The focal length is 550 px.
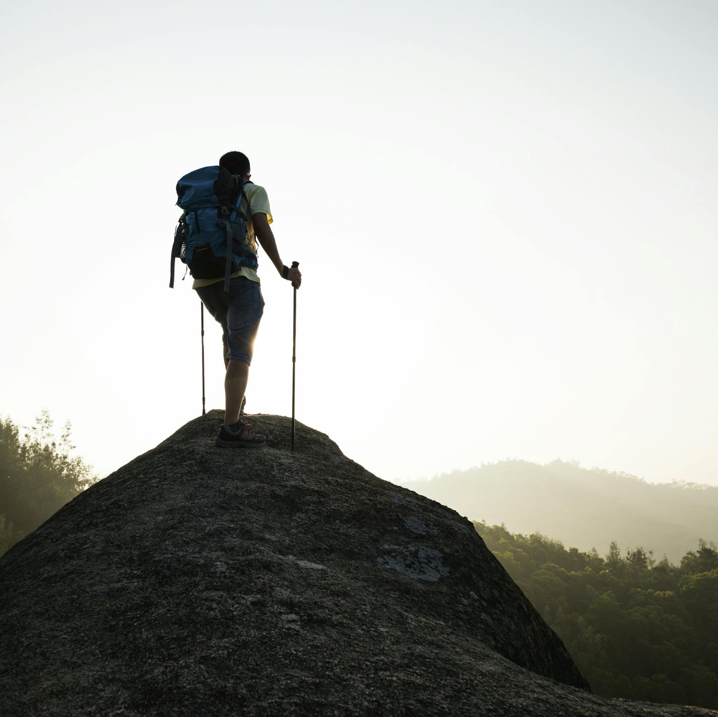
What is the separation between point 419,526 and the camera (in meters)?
4.95

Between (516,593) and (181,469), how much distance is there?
10.6ft

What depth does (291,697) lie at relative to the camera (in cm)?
236

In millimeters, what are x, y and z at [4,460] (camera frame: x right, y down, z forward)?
(-33079, 9559, 51469)

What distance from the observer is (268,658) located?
8.59ft

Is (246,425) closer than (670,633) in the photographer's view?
Yes

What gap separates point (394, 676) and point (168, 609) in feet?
4.30

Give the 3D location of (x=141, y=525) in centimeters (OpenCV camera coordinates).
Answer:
(-161, 124, 409)

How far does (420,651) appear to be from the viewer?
115 inches

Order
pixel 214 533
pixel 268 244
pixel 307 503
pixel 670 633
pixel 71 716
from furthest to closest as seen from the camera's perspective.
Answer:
1. pixel 670 633
2. pixel 268 244
3. pixel 307 503
4. pixel 214 533
5. pixel 71 716

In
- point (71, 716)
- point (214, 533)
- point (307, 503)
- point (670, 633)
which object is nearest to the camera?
point (71, 716)

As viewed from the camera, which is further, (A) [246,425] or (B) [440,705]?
(A) [246,425]

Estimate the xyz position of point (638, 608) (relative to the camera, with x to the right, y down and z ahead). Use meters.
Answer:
(30.87, 27.72, 60.97)

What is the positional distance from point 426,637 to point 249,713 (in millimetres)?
1251

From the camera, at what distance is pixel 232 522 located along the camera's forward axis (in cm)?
416

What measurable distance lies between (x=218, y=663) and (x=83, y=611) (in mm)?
1021

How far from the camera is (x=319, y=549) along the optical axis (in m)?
4.16

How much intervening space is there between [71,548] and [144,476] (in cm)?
132

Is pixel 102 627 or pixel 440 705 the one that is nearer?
pixel 440 705

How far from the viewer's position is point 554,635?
4.95m

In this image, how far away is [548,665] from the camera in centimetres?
435

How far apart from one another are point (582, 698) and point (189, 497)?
3104 mm

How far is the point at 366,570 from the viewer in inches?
159
